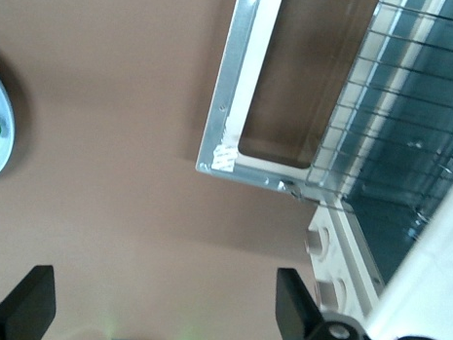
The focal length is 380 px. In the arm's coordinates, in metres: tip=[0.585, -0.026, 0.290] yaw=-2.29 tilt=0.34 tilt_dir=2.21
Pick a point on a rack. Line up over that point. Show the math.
Rack: at (411, 99)
Going straight down, the gripper lands at: (207, 68)
Offset right in the image ≈ 0.206 m
Offset up in the image ≈ -0.020 m
Image right, in the arm's axes = (cos(yaw), sin(yaw)) = (cos(-2.29), sin(-2.29)) = (-0.659, -0.752)
Image up, in the arm's axes = (-sin(yaw), cos(yaw)) = (0.752, -0.659)
Move = offset right * image right + offset up * image up = 0.206 * (-0.659, -0.752) + (-0.020) * (0.752, -0.659) = (-0.151, -0.142) m
New position = tip + move = (0.585, -0.026) + (-0.151, -0.142) = (0.434, -0.168) m
Distance to move = sqrt((-0.151)^2 + (-0.142)^2) = 0.207 m
Lined up to begin with (within 0.02 m)? 0.207 >= 0.02, so no
